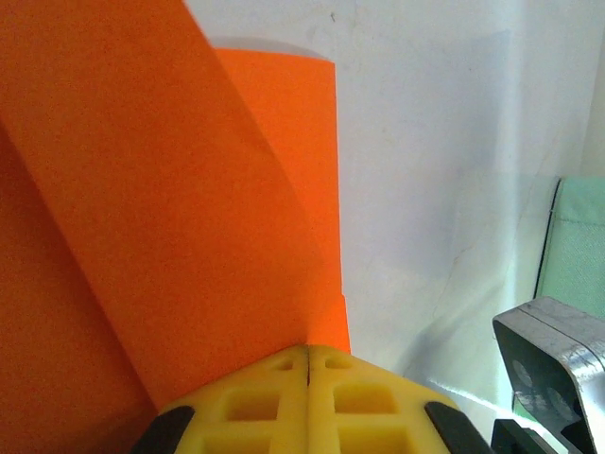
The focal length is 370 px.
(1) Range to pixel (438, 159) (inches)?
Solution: about 5.6 in
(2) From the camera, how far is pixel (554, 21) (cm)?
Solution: about 24.6 cm
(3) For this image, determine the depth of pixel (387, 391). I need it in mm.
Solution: about 70 mm
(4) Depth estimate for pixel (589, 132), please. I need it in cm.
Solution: about 47.6 cm
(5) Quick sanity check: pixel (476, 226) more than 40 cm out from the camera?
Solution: no
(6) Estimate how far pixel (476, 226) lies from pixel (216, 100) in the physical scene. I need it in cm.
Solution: about 16.5 cm
